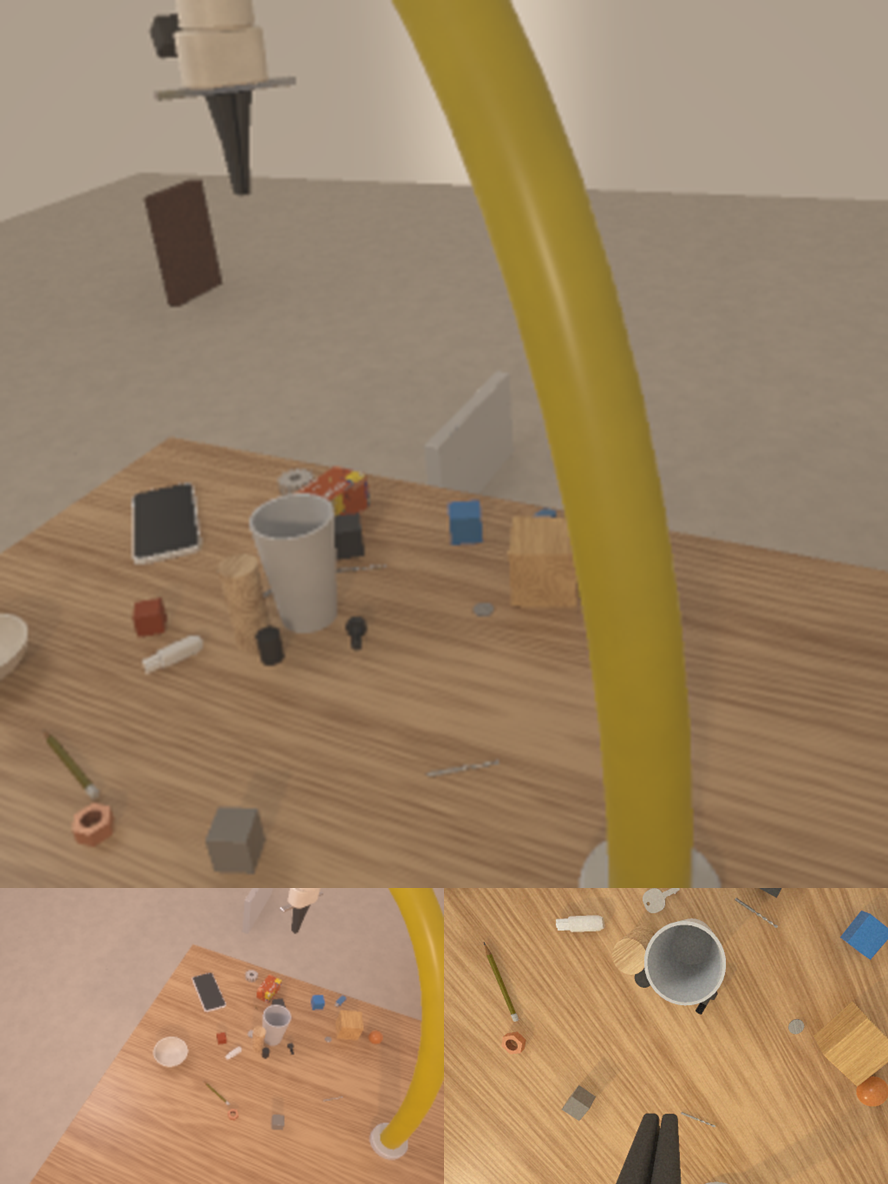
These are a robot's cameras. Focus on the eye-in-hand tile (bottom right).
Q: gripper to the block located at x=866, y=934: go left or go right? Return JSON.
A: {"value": "right"}
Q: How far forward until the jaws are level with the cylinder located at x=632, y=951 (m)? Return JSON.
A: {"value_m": 0.315}
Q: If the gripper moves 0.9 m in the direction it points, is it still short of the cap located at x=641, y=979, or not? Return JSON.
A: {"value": false}
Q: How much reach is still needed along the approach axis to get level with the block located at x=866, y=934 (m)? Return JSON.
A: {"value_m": 0.356}
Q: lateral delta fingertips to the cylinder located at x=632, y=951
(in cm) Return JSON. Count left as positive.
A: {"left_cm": 5.5}
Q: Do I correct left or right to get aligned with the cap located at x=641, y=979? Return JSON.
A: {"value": "left"}
